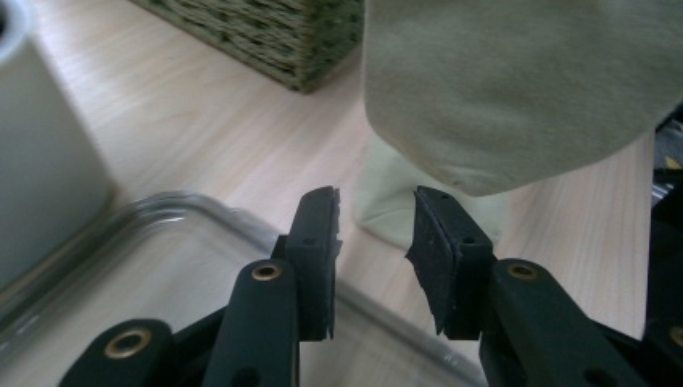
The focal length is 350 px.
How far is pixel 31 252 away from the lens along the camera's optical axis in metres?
0.122

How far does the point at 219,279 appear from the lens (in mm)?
137

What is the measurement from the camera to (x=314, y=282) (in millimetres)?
67

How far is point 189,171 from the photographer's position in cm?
16.3

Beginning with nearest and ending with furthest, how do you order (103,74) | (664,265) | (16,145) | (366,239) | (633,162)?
1. (16,145)
2. (366,239)
3. (103,74)
4. (633,162)
5. (664,265)

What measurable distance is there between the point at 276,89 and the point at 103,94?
0.292ft

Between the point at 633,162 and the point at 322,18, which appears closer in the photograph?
the point at 322,18

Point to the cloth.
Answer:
(516,89)

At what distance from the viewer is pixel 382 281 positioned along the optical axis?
14.9 centimetres

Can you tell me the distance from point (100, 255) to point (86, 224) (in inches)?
0.61

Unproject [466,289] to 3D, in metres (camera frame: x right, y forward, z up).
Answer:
(0.026, 0.072, -0.020)

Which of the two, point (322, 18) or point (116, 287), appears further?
point (322, 18)

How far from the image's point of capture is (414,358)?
13.1 centimetres

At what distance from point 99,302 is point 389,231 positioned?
0.384 feet

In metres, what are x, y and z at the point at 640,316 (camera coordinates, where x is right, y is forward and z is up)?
(0.135, 0.157, -0.056)

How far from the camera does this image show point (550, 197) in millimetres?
188

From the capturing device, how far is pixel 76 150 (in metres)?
0.120

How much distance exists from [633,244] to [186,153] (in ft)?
0.760
